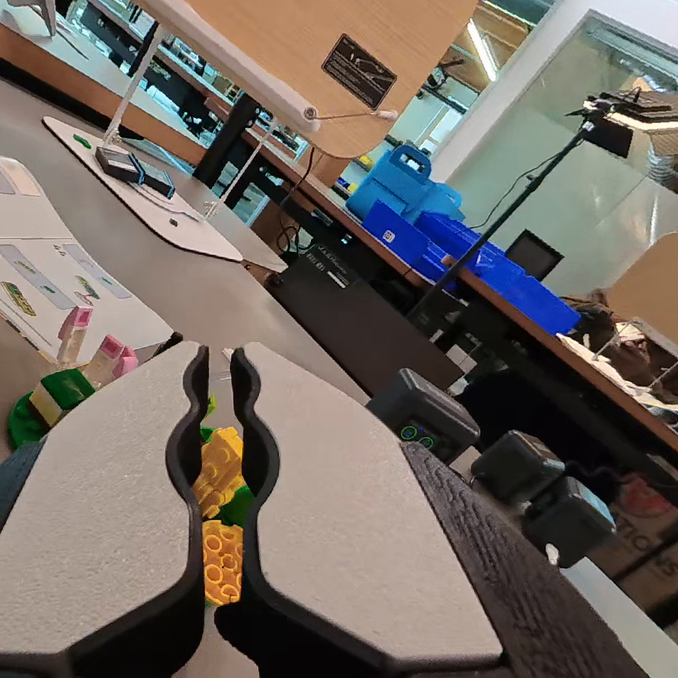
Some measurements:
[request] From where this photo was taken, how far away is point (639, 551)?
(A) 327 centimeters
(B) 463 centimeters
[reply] A
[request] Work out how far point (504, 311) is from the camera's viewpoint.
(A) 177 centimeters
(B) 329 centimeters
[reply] A
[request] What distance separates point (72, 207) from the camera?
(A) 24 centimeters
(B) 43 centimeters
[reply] B
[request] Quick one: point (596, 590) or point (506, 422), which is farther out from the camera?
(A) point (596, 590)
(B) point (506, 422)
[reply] B
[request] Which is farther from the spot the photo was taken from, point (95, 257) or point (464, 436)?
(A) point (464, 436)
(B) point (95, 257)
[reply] A
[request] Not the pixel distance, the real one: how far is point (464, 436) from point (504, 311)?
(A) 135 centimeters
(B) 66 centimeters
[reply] A
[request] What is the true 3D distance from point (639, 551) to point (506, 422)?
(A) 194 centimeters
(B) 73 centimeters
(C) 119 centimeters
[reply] A
